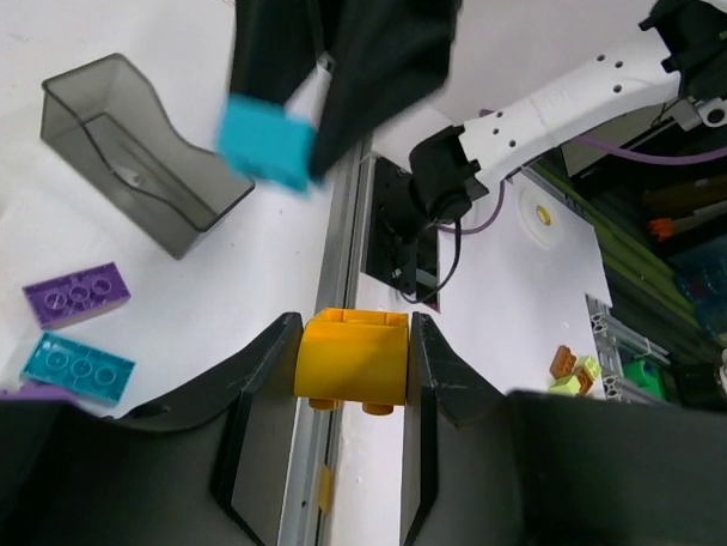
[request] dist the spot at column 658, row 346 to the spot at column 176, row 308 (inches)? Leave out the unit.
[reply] 36.1
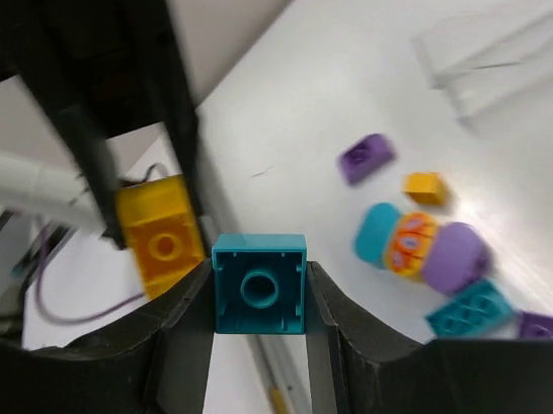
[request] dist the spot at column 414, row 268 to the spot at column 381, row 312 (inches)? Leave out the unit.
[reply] 2.5
